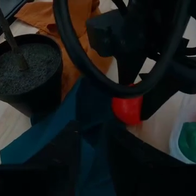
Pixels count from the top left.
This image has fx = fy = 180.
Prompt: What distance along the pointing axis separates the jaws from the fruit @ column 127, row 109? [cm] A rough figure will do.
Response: 13

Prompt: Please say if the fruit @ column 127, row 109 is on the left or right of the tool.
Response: right

